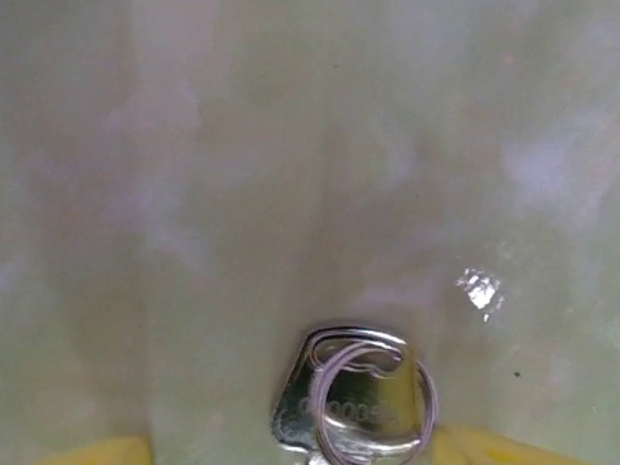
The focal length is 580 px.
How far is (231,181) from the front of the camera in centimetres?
8.5

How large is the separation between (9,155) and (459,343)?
0.246ft

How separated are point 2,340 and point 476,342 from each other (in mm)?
75

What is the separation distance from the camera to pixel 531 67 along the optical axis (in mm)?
88

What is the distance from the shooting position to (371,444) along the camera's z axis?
3.72 inches

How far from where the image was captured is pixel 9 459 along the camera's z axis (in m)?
0.090

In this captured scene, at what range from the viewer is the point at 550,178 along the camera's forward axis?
9.2 centimetres

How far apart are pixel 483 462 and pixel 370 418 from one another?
0.82 inches

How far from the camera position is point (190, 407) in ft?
0.302

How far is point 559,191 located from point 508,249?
0.47 inches

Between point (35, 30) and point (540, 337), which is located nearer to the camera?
point (35, 30)

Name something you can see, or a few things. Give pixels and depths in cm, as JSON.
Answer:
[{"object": "silver key", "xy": [348, 412], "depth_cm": 9.4}]

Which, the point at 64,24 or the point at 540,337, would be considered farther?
the point at 540,337

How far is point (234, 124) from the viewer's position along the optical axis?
3.30 inches

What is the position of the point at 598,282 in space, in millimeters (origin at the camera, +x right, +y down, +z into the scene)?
(47, 8, 97)

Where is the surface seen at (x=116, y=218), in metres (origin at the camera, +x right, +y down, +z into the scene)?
(-0.028, -0.002, 0.084)

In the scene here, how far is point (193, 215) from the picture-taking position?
0.086m
